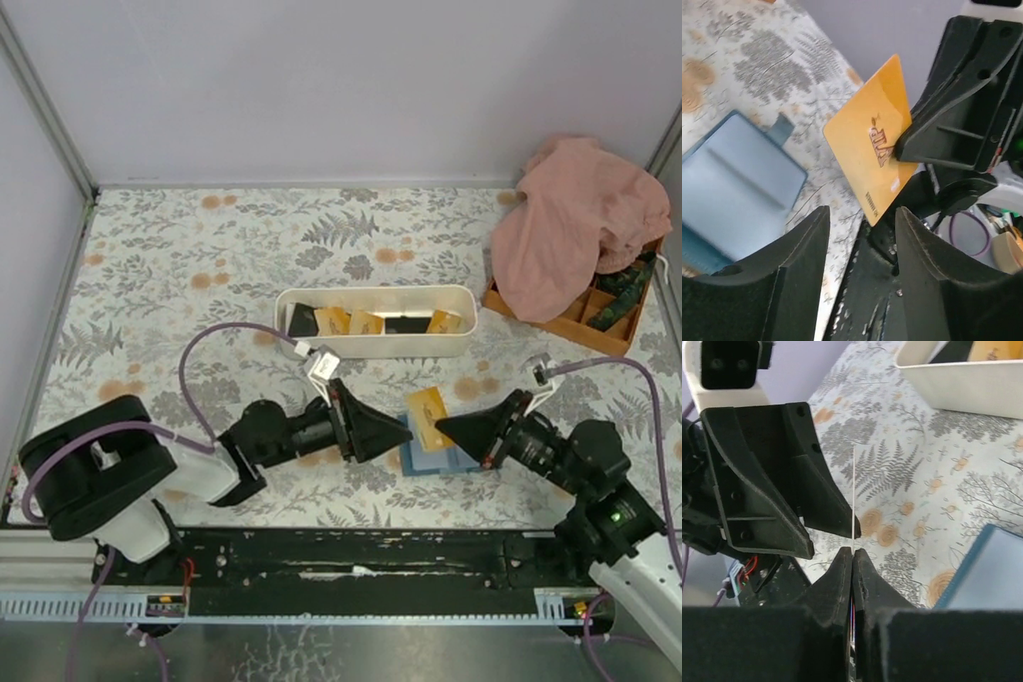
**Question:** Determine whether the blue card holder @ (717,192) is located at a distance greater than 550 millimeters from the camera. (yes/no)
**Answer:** No.

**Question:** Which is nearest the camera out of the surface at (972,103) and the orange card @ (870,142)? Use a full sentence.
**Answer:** The surface at (972,103) and the orange card @ (870,142) differ in depth, and the closer of them is the orange card @ (870,142).

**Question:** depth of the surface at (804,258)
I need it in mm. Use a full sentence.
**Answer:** Relative to the camera, the surface at (804,258) sits at a depth of 89 millimeters.

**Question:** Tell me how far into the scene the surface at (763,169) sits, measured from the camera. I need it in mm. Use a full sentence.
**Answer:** From the lens, the surface at (763,169) is about 307 millimeters away.

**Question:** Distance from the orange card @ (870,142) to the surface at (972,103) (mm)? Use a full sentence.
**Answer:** The real-world distance between the surface at (972,103) and the orange card @ (870,142) is approximately 100 millimeters.

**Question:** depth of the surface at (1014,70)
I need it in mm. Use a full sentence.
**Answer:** The z-distance from the camera to the surface at (1014,70) is 200 millimeters.

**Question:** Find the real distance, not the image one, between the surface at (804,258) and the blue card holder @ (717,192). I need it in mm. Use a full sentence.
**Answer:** Measured in 3D, the distance from the surface at (804,258) to the blue card holder @ (717,192) is 186 millimeters.

